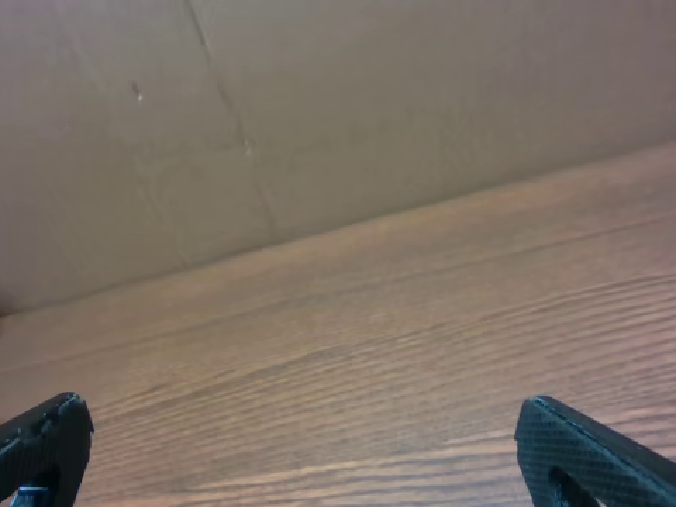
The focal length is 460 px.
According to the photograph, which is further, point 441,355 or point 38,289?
point 38,289

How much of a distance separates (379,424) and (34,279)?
0.599 metres

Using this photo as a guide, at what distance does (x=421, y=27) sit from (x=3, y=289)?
70.2 centimetres

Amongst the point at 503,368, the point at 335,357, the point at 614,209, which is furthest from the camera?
the point at 614,209

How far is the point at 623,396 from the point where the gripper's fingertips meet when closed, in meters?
0.276

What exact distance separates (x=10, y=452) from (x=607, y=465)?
9.1 centimetres

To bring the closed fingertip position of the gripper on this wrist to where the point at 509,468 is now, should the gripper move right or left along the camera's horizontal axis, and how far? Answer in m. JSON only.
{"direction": "right", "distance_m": 0.106}

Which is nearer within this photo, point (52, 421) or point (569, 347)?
point (52, 421)

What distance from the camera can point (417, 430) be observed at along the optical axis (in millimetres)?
310

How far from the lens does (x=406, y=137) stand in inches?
23.49

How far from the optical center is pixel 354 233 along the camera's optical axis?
0.613m

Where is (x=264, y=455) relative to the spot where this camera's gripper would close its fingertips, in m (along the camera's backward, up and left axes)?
(-0.228, -0.110, 0.045)

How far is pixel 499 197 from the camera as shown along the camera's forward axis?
0.589 m

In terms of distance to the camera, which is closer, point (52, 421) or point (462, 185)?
point (52, 421)

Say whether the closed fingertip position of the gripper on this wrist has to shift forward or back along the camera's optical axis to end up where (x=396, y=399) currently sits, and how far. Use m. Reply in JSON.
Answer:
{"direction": "forward", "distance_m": 0.244}

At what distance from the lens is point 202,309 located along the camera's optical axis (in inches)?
21.18

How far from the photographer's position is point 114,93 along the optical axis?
540mm

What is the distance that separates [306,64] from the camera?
54.6cm

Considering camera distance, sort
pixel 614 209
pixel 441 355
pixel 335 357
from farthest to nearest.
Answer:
pixel 614 209
pixel 335 357
pixel 441 355

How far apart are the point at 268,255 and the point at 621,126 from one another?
488 mm

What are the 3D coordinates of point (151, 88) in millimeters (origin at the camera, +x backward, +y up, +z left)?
(-542, 203, 229)

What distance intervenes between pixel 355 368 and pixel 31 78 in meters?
0.513

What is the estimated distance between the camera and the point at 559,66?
0.569 m

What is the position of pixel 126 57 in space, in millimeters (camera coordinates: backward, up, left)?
(-523, 234, 253)

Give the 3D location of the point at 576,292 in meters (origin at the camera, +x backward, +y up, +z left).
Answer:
(-0.392, -0.032, -0.196)

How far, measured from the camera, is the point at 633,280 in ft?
1.261

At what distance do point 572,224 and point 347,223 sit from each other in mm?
280
